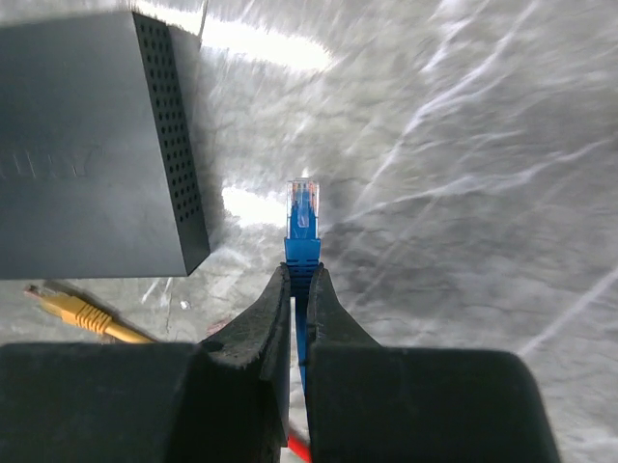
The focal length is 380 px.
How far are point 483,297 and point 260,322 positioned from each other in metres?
0.118

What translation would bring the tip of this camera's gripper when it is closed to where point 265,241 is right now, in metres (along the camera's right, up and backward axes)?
(-0.018, 0.013, -0.024)

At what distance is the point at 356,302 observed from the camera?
177mm

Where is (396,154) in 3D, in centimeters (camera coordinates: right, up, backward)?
(3.2, 3.0, -15.3)

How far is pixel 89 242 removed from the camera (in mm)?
157

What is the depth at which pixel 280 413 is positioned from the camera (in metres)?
0.075

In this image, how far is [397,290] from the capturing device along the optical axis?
173 mm

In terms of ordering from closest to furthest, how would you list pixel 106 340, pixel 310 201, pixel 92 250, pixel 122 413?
pixel 122 413 < pixel 310 201 < pixel 92 250 < pixel 106 340

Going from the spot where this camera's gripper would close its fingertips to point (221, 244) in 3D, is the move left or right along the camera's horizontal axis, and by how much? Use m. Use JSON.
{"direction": "left", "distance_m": 0.039}

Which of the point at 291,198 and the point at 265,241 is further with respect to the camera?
the point at 265,241

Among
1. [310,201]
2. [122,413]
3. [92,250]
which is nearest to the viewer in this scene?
[122,413]

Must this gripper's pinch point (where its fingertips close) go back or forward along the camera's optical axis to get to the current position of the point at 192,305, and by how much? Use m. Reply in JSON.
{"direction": "forward", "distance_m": 0.041}

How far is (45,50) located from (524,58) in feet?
0.562

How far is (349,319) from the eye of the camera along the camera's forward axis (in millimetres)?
93

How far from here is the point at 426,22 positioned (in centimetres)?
13.7

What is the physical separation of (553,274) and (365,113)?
105 millimetres

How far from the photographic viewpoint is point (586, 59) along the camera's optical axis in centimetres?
13.4

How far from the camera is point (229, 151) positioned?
0.532 feet

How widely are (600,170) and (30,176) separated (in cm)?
22.4

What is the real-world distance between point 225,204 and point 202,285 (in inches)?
1.72

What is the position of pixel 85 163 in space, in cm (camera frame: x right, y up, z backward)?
(-8.9, 2.6, -14.5)

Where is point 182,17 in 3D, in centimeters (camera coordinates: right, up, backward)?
(-5.2, 8.3, -14.7)

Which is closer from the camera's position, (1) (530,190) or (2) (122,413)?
(2) (122,413)

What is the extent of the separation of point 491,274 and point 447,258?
0.021m

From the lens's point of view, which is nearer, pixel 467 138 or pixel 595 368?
pixel 467 138

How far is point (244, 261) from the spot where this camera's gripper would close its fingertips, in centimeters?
4.1

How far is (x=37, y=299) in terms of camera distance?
0.618 ft
